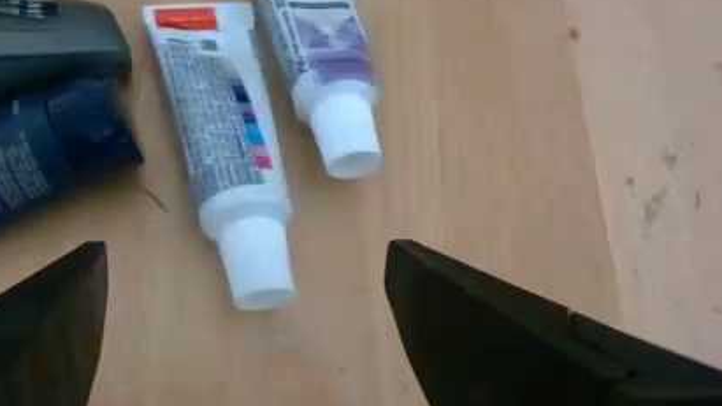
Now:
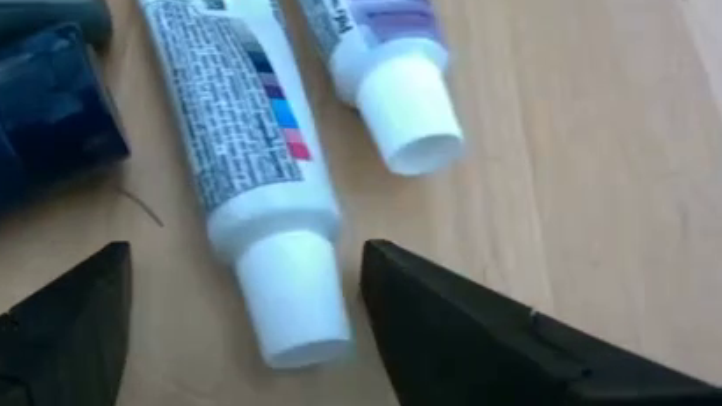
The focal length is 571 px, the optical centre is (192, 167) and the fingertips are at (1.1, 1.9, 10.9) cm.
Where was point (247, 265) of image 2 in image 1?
[223, 241]
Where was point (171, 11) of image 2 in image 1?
[176, 53]
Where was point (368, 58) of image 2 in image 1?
[317, 94]
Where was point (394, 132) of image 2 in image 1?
[332, 148]
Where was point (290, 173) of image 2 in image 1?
[256, 177]
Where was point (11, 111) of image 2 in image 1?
[65, 133]
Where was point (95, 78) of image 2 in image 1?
[121, 108]
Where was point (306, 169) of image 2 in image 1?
[267, 175]
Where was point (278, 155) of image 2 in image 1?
[248, 165]
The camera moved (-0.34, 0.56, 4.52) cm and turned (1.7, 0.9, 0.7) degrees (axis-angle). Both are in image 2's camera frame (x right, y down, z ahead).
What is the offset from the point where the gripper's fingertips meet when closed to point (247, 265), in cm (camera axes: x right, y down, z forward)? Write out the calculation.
In image 1: (223, 241)
Lens distortion: small
With the camera's turn undone = (223, 241) rotated by (-1.7, -0.9, -0.7) degrees = (215, 258)
Parallax in x = 215 - 247 = -32 px
Pixels from centre = 215 - 192 = 23 px
Depth = (focal length * move right - pixels from centre * move ahead) / parallax = (571 * (-0.34) - 23 * 4.52) / (-32) = (-194.14 - 103.96) / (-32) = -298.1 / (-32) = 9.3 cm
Right of the camera = (x - centre x) * depth / focal length = (247 - 192) * 9.3 / 571 = 0.9 cm
Down from the camera = (y - centre y) * depth / focal length = (265 - 167) * 9.3 / 571 = 1.6 cm
From the fingertips = (right, down, depth) - fingertips = (0.9, 1.6, 9.3) - (1.1, 1.9, 10.9) = (-0.2, -0.3, -1.6) cm
Between the fingers? yes
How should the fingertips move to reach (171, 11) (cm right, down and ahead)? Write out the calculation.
In image 1: (176, 53)
Lens distortion: small
With the camera's turn undone = (176, 53) rotated by (-1.7, -0.9, -0.7) degrees = (166, 71)
Parallax in y = 71 - 11 = 60 px
Pixels from centre = 71 - 167 = -96 px
Depth = (focal length * move down - pixels from centre * move ahead) / parallax = (571 * 0.56 - (-96) * 4.52) / 60 = (319.76 - (-433.92)) / 60 = 753.68 / 60 = 12.6 cm
Right of the camera = (x - centre x) * depth / focal length = (171 - 192) * 12.6 / 571 = -0.5 cm
Down from the camera = (y - centre y) * depth / focal length = (11 - 167) * 12.6 / 571 = -3.4 cm
From the fingertips = (right, down, depth) - fingertips = (-0.5, -3.4, 12.6) - (1.1, 1.9, 10.9) = (-1.6, -5.3, 1.7) cm
Between the fingers? no
